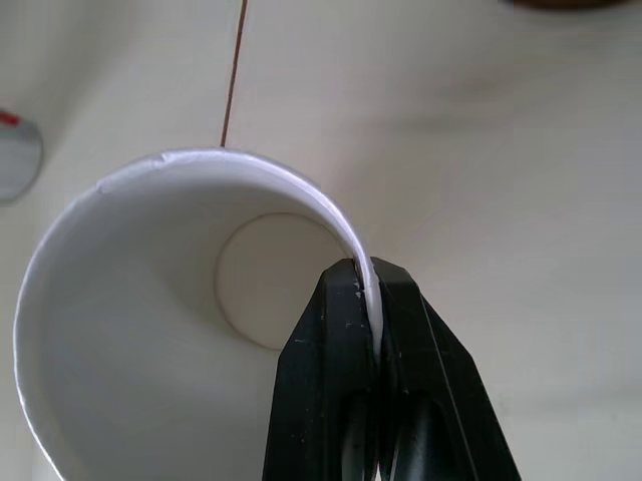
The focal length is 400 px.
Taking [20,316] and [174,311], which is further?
[174,311]

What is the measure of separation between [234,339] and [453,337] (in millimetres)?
95

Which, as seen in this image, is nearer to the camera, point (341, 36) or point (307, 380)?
point (307, 380)

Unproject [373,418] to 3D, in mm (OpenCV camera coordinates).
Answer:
(8, 27, 61)

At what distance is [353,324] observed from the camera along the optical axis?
65mm

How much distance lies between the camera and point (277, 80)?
18.8 cm

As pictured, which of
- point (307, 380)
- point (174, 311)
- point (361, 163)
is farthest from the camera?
point (361, 163)

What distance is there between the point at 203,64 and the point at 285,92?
0.167 ft

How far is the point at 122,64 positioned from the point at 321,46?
115 mm

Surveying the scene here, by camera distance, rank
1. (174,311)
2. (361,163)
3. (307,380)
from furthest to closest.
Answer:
(361,163), (174,311), (307,380)

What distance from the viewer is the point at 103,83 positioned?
219mm

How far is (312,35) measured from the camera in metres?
0.19

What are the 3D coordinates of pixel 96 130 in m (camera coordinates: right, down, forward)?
(-0.124, -0.062, 0.217)

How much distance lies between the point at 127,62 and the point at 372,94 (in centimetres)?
14.0

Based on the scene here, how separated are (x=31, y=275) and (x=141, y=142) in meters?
0.15

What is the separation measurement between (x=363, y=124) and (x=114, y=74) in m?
0.15

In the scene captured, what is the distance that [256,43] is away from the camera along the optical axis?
19.4 cm

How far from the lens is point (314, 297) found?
0.240 feet

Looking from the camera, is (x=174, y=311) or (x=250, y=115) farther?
(x=250, y=115)

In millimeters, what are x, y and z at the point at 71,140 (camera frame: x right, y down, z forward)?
(-141, -57, 222)

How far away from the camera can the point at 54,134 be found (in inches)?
8.90

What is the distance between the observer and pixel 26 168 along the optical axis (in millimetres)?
206

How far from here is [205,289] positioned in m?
0.14
